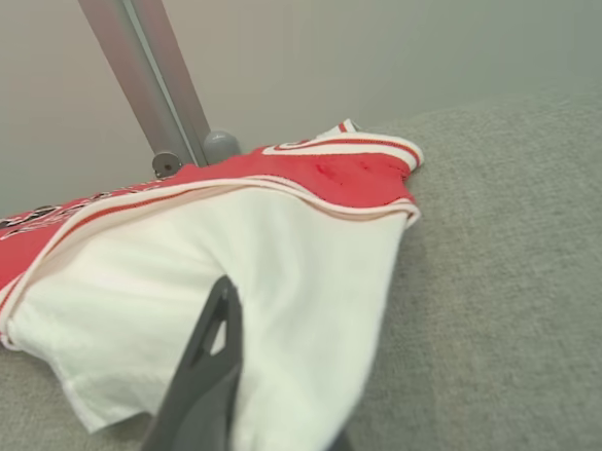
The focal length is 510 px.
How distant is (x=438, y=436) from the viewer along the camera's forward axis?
13.8 cm

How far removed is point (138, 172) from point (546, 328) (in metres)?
0.518

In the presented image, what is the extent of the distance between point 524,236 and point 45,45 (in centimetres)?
48.9

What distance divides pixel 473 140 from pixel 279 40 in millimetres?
322

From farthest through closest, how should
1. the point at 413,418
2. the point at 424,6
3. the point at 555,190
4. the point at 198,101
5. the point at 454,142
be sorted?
the point at 198,101
the point at 424,6
the point at 454,142
the point at 555,190
the point at 413,418

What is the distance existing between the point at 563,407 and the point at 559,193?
0.307 ft

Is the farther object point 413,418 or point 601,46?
point 601,46

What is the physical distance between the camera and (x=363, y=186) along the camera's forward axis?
7.65 inches

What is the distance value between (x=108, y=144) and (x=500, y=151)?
456 millimetres

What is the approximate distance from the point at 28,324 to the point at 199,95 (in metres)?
0.433

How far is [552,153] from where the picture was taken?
23.0cm

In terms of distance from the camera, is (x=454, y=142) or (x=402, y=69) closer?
(x=454, y=142)

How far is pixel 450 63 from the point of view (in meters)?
0.543

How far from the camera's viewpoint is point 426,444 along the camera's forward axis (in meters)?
0.136

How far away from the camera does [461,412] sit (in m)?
0.142

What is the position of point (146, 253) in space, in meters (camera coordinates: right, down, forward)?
(-0.049, 0.009, 0.158)

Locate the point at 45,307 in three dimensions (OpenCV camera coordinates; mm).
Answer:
(-83, 27, 156)

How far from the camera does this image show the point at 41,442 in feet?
0.501

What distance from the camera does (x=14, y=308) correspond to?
0.160 meters

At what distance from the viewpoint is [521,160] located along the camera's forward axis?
0.229 m

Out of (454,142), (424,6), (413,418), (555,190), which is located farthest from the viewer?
(424,6)

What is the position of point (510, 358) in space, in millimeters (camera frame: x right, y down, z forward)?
(60, 38, 153)

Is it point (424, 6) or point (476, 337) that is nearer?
point (476, 337)
